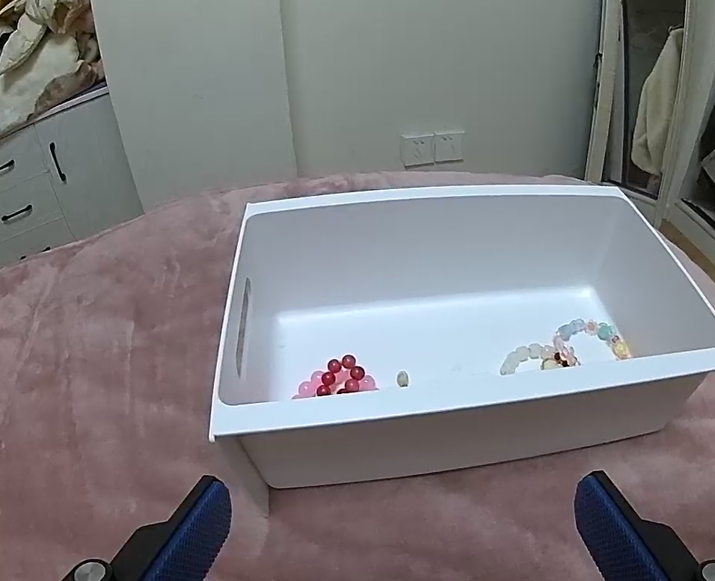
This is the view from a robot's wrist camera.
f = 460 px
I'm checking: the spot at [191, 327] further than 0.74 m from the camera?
No.
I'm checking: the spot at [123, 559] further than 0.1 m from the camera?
No.
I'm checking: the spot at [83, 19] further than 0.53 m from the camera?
Yes.
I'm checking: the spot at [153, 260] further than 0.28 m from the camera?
Yes.
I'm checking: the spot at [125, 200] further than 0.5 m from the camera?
Yes.
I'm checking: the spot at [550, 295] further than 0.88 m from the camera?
No.
